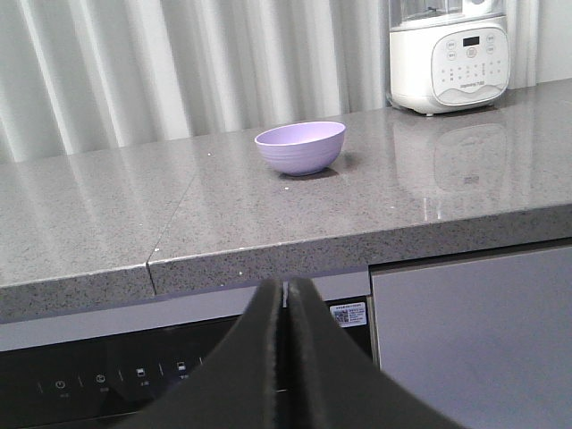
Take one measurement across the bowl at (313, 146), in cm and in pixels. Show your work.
Physical size ≈ 11.6 cm
Endpoints: (262, 155), (343, 142)
Size in the image = √((343 − 262)² + (155 − 142)²) = 82 px
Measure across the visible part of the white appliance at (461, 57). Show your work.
Physical size ≈ 22.3 cm
Endpoints: (390, 57), (508, 57)
Size in the image = 508 − 390 = 118 px
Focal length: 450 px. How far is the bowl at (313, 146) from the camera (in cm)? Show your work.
Distance = focal length × physical size ÷ size in the image = 450 × 11.6 ÷ 82 = 63.7 cm
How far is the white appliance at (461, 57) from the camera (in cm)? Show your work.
Distance = focal length × physical size ÷ size in the image = 450 × 22.3 ÷ 118 = 85.0 cm
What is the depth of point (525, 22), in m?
0.992
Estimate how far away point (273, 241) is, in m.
0.464
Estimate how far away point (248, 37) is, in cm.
103.4
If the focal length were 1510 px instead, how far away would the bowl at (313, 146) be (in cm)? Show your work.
Distance = focal length × physical size ÷ size in the image = 1510 × 11.6 ÷ 82 = 213.6 cm
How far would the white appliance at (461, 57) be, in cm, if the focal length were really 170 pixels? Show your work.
Distance = focal length × physical size ÷ size in the image = 170 × 22.3 ÷ 118 = 32.1 cm
